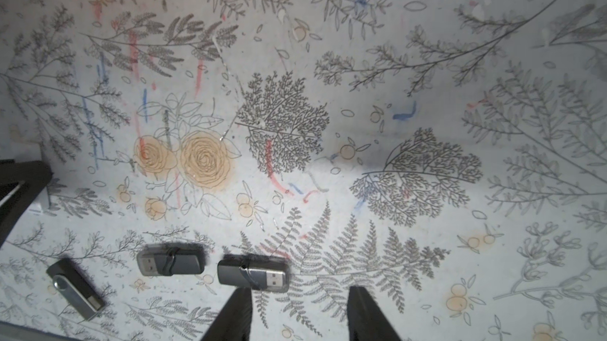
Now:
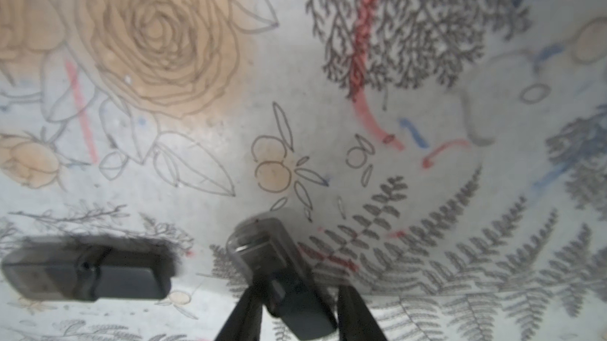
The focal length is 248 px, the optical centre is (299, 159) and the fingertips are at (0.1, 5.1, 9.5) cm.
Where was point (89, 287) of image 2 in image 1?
[170, 267]
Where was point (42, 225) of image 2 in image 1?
[154, 238]
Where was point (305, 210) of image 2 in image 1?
[260, 225]
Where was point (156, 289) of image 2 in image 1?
[198, 267]
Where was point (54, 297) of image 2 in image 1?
[154, 274]
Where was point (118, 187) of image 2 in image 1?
[186, 218]
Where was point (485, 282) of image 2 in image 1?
[357, 265]
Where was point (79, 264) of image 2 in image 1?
[167, 254]
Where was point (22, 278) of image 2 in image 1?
[143, 263]
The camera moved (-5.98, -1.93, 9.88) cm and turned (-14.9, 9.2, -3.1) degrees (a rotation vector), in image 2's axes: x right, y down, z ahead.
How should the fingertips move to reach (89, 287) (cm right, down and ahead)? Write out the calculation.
Same point in image 1: (170, 267)
Lens distortion: small
With the camera's turn undone = (170, 267) rotated by (14.9, -9.2, 3.1) degrees = (122, 195)
Disparity in y = 195 - 287 = -92 px
Pixels from centre = 195 - 159 = 36 px
Depth = (focal length * move down - pixels from centre * move ahead) / disparity = (248 * (-1.93) - 36 * 9.88) / (-92) = (-478.64 - 355.68) / (-92) = -834.32 / (-92) = 9.1 cm
Right of the camera ~ -7.7 cm
Down from the camera ~ 4.4 cm
From the fingertips = (right, down, depth) - fingertips = (-7.7, 4.4, 9.1) - (0.1, 5.1, 9.5) = (-7.8, -0.7, -0.4) cm
Between the fingers? no
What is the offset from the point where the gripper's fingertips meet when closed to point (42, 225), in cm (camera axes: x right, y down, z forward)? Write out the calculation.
Same point in image 1: (154, 238)
Lens distortion: small, but non-square pixels can throw off triangulation
Depth by eye ~ 8.5 cm
Right of the camera ~ -8.8 cm
Down from the camera ~ 2.1 cm
From the fingertips = (right, down, depth) - fingertips = (-8.8, 2.1, 8.5) - (0.1, 5.1, 9.5) = (-8.9, -3.0, -1.0) cm
Between the fingers? no
